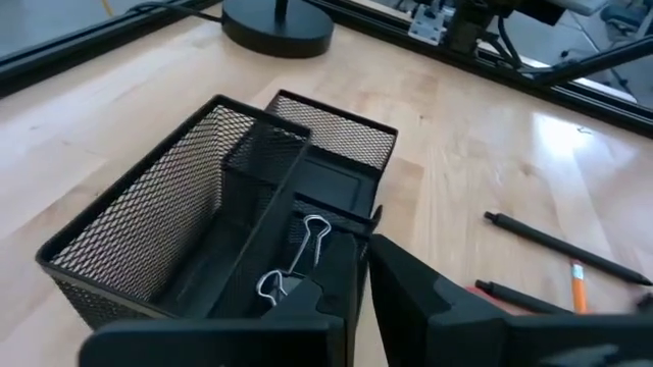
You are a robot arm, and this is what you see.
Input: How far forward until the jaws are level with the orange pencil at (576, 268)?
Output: about 123mm
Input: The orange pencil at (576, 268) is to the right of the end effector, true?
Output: yep
